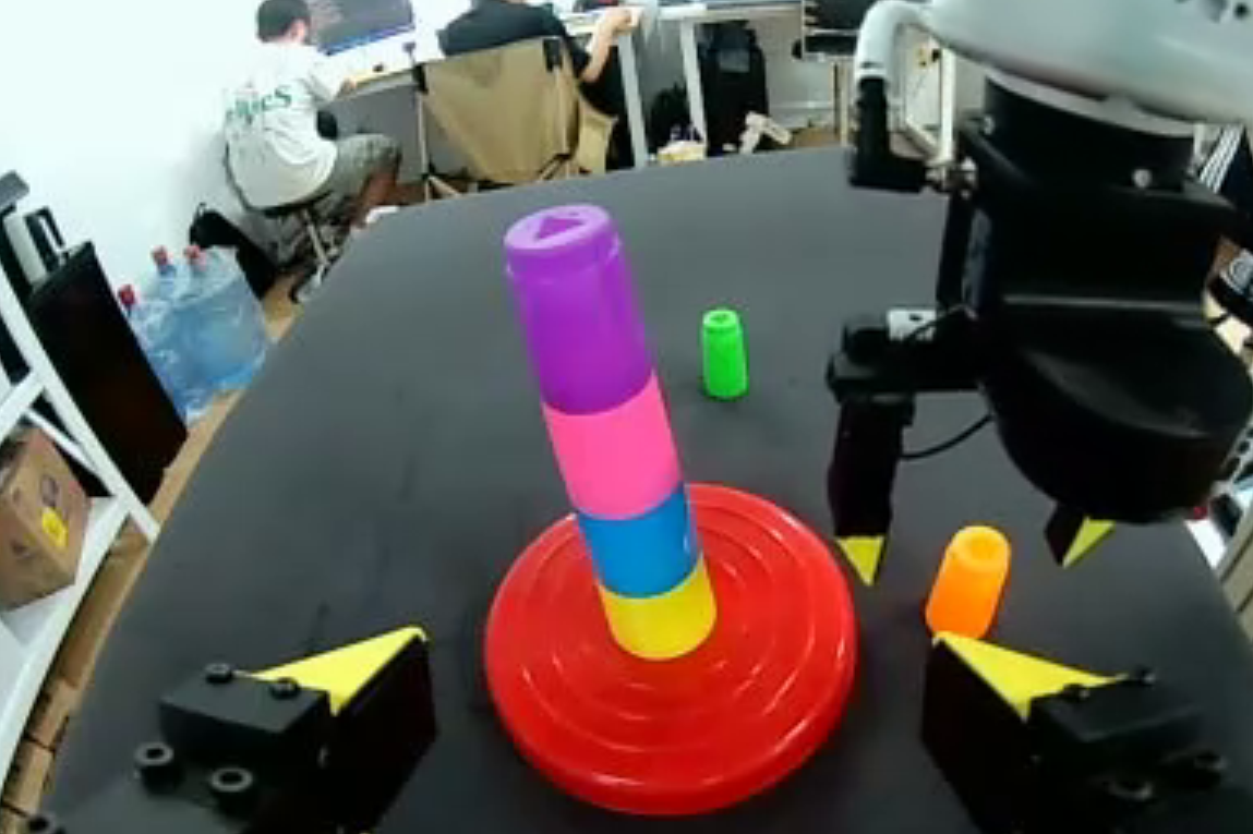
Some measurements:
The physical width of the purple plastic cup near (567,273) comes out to 3.1 cm.
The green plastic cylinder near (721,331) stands 5.1 cm high.
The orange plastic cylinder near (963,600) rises 5.4 cm from the table.
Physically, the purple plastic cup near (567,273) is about 5.9 cm in length.
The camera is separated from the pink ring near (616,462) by 21.5 cm.
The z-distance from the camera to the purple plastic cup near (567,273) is 18.2 cm.
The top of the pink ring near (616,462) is 15.2 cm above the table.
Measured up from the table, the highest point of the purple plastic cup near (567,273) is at 20.8 cm.
